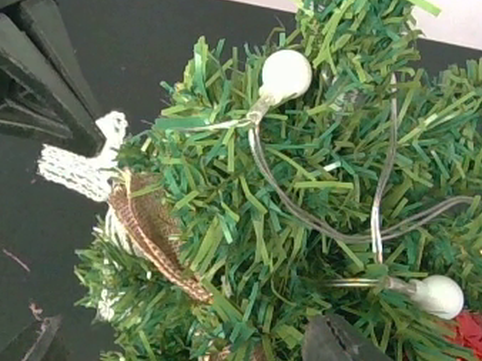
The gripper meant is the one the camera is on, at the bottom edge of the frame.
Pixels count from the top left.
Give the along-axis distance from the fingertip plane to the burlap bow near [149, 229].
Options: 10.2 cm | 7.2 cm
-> 10.2 cm
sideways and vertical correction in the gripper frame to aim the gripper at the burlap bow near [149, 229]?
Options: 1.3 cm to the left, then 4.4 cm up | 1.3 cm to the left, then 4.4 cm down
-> 1.3 cm to the left, then 4.4 cm down
